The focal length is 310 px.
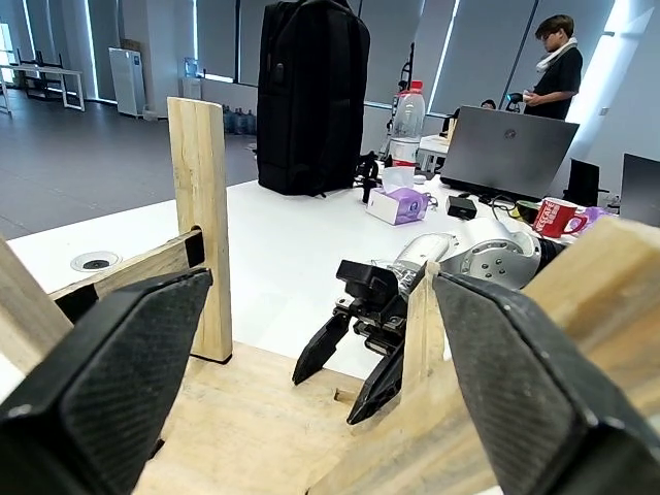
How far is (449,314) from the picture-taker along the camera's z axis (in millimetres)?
87

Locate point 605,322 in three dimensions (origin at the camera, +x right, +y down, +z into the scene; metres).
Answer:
(0.066, 0.014, 0.075)

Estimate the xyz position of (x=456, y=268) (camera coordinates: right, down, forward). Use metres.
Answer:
(0.118, 0.005, 0.292)

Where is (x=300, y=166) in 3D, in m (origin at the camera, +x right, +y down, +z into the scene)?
(-0.073, -0.242, 0.777)

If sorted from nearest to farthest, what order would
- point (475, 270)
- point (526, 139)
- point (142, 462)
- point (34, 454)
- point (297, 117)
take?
point (34, 454)
point (142, 462)
point (475, 270)
point (297, 117)
point (526, 139)

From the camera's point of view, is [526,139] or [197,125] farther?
[526,139]

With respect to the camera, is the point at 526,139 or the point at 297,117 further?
the point at 526,139

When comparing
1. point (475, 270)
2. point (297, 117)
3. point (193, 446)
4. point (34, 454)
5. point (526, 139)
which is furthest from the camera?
point (526, 139)

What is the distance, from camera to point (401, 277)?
28.3 centimetres

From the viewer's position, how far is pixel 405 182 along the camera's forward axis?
730 mm

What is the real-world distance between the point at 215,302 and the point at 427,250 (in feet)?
0.667

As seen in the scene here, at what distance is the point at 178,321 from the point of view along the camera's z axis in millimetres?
81

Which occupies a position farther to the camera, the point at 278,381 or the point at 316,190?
the point at 316,190

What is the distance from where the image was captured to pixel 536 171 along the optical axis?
3.209ft

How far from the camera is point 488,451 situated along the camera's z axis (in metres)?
0.067

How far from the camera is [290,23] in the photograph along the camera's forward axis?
0.635 m

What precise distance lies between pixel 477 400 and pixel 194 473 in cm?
21.1

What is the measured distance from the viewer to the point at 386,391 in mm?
235

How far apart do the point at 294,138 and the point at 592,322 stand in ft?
2.445

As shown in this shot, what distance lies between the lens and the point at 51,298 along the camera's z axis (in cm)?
13.5

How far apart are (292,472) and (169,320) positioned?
7.56 inches

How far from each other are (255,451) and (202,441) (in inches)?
1.49

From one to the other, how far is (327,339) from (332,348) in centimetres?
1.2
